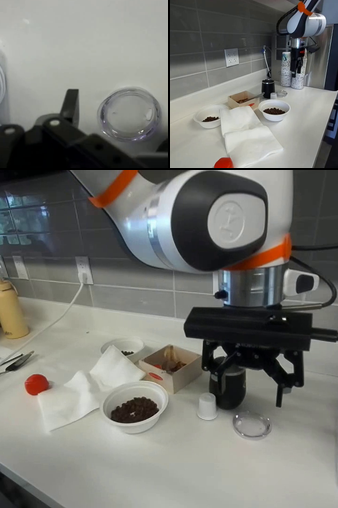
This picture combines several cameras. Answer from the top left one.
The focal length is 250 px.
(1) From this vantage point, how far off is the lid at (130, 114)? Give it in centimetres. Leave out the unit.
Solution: 33.1
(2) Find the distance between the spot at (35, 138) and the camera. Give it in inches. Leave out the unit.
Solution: 4.5
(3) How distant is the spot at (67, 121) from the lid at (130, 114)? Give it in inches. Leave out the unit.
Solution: 8.6
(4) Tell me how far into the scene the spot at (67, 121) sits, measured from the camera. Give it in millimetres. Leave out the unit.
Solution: 124
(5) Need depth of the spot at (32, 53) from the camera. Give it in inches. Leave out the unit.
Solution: 12.3
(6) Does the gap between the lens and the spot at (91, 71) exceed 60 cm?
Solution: No
